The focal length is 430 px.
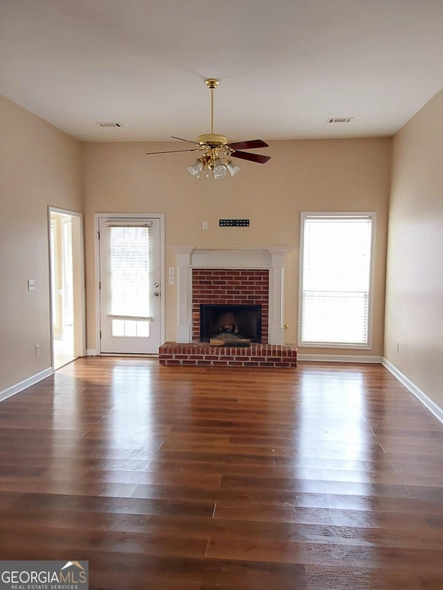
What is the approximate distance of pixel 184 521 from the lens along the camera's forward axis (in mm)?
2410

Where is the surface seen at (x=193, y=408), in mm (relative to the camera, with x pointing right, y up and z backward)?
(-273, -1104, -4207)

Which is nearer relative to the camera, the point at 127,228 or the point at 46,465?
the point at 46,465

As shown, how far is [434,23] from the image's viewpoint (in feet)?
9.61

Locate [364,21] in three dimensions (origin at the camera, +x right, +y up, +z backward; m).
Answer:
(0.96, 1.84, -2.91)

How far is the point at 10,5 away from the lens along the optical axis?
2748mm

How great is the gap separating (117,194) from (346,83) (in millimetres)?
3558

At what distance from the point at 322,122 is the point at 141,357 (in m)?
4.01

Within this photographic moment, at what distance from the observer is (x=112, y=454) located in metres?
3.22

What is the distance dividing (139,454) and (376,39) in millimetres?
3510

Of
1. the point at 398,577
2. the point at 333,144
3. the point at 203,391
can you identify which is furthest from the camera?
the point at 333,144

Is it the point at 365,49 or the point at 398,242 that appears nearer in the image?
the point at 365,49

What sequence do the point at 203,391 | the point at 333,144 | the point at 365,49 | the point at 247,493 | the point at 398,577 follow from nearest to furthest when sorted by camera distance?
the point at 398,577 → the point at 247,493 → the point at 365,49 → the point at 203,391 → the point at 333,144

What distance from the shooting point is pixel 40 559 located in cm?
212

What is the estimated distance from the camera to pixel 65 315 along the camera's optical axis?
25.6ft

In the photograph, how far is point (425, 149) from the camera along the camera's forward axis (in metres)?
4.60

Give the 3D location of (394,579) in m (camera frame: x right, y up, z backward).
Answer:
(0.80, -1.32, -2.01)

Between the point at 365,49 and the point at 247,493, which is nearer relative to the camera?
the point at 247,493

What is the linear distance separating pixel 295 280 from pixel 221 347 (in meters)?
1.42

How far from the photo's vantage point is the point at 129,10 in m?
2.82

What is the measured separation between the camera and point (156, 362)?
605 cm

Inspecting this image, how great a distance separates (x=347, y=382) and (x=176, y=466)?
2.80 meters

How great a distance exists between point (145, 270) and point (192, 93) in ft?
9.04
